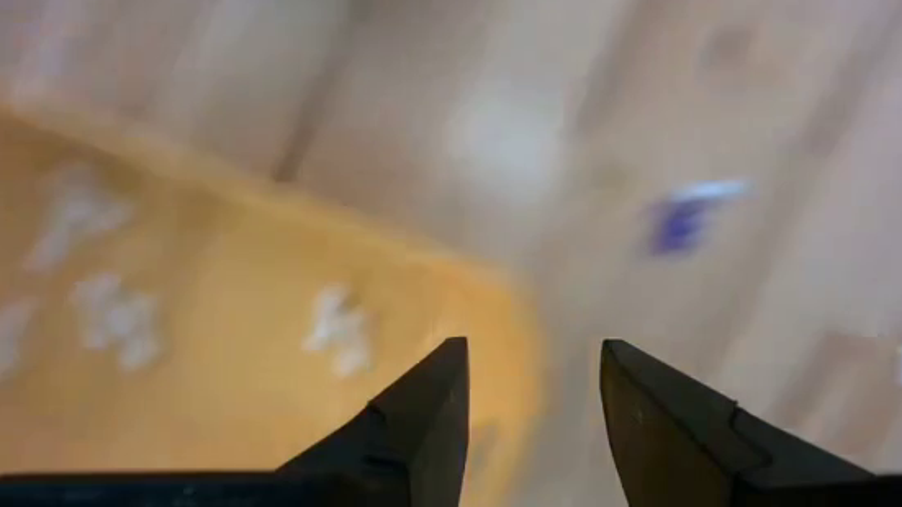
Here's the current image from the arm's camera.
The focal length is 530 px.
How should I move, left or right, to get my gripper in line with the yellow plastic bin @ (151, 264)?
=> left
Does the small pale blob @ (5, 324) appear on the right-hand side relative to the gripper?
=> no
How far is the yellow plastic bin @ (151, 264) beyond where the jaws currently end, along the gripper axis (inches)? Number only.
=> 3.1
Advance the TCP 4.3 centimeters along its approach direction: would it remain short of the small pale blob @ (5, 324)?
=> yes
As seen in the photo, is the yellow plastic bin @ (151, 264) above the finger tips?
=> yes
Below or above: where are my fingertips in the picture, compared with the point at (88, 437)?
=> above
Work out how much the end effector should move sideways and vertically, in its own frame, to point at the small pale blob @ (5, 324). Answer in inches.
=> left: 6.9; down: 0.9
